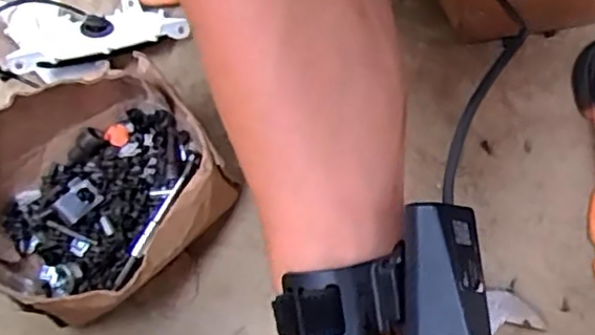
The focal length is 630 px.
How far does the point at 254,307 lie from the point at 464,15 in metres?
0.33

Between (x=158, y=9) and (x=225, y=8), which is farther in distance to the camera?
(x=158, y=9)

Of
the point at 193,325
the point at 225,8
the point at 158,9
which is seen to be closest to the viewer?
the point at 225,8

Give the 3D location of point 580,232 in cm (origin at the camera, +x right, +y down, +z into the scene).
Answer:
(26.3, 6.0, 55.1)

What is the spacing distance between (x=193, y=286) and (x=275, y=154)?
0.33m

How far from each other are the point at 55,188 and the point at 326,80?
40.4cm

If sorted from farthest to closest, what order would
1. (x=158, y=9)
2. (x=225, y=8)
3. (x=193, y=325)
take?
1. (x=158, y=9)
2. (x=193, y=325)
3. (x=225, y=8)

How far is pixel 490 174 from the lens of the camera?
0.58m

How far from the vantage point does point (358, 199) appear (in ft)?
0.92

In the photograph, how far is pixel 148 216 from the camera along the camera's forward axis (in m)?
0.60

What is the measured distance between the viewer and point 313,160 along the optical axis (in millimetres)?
277

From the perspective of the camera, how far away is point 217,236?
23.34 inches

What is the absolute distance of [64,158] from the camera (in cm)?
61.6

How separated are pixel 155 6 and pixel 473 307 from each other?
20.27 inches

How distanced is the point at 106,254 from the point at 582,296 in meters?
0.43

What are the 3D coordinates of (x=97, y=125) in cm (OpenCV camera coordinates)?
(-17.8, -3.7, 61.6)

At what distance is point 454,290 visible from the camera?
0.25m

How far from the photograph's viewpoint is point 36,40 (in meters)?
0.62

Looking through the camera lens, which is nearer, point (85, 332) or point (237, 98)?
point (237, 98)

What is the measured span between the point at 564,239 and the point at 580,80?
5.96 inches

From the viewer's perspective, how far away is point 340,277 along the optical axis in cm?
26.9

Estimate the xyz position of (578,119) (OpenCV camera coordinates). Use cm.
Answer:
(27.3, -4.7, 58.1)

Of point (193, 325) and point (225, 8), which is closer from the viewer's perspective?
point (225, 8)
